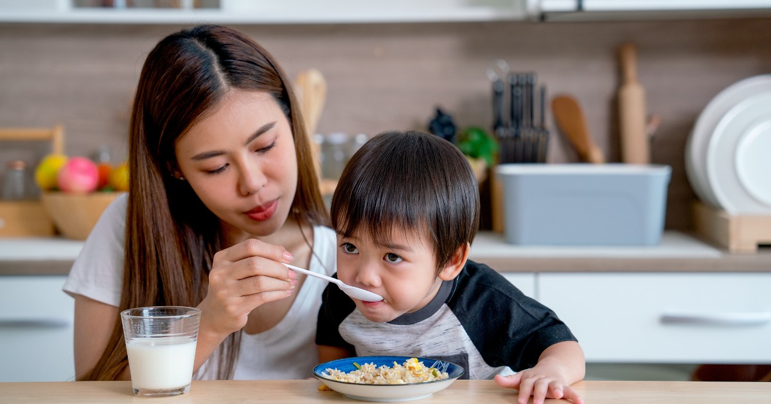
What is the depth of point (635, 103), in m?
2.346
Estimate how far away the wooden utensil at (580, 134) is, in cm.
238.7
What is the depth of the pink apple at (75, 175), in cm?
213.3
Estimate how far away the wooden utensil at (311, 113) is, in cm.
229.8
